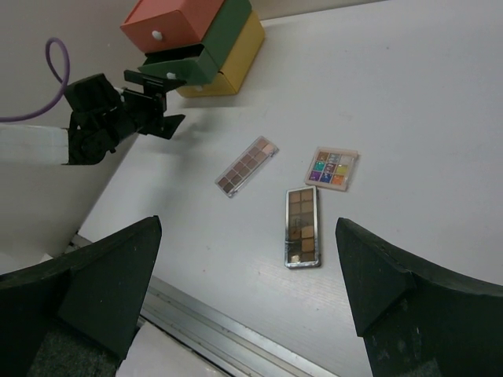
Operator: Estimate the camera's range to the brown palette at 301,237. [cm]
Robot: About 46.5 cm.
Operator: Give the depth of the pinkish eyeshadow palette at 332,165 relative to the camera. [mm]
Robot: Maybe 502 mm.
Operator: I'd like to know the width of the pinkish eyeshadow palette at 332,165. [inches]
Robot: My estimate is 2.8 in.
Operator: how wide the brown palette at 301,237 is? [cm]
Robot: 4.8 cm wide.
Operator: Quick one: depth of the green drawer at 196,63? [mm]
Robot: Around 605 mm.
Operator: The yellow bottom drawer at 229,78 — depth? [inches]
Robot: 26.9 in.
